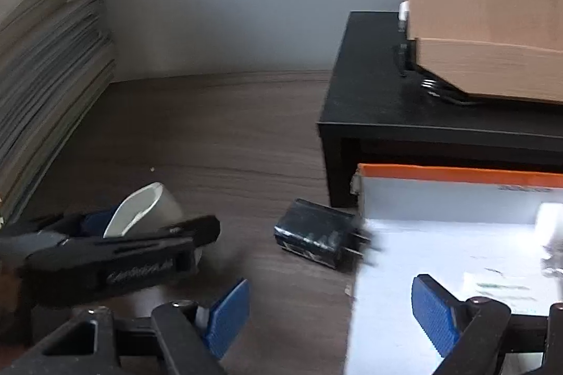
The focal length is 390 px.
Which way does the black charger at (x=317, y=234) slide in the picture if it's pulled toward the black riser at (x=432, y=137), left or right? Right.
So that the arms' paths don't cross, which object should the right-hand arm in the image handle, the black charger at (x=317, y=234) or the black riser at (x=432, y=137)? The black riser.
